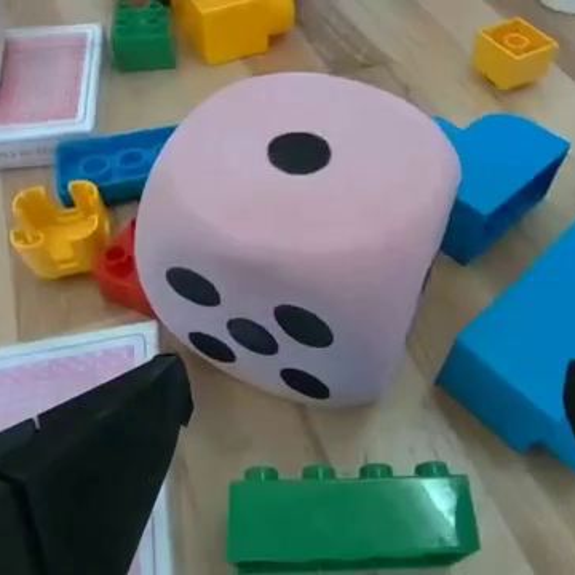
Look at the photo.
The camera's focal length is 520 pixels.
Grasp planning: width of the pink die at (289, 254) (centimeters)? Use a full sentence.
The real-world width of the pink die at (289, 254) is close to 7.8 centimeters.

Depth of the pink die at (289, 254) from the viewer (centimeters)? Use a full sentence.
The camera sees the pink die at (289, 254) at a depth of 12.4 centimeters.

